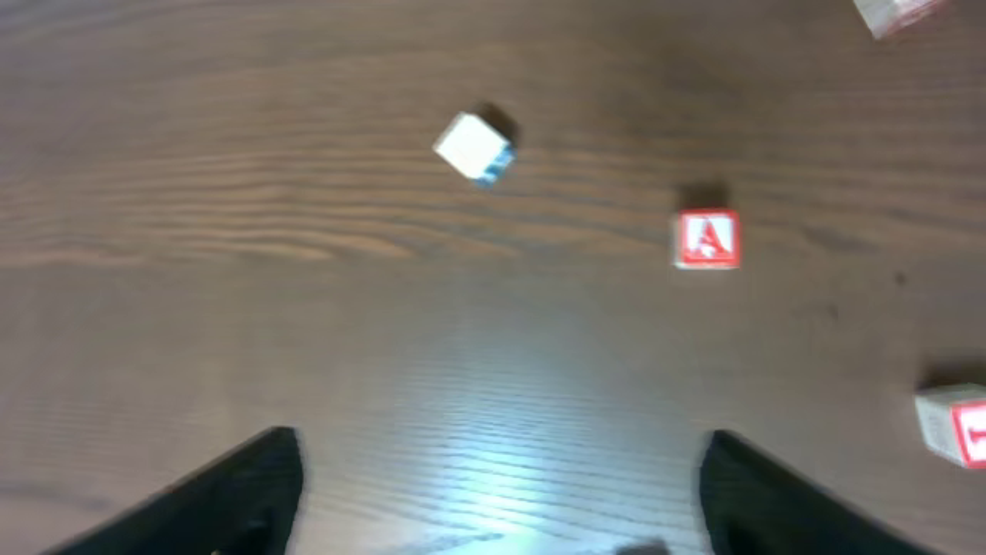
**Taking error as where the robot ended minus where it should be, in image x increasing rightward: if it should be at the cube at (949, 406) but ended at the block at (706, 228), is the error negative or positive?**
negative

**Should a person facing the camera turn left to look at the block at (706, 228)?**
yes

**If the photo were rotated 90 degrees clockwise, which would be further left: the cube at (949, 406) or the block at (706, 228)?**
the cube

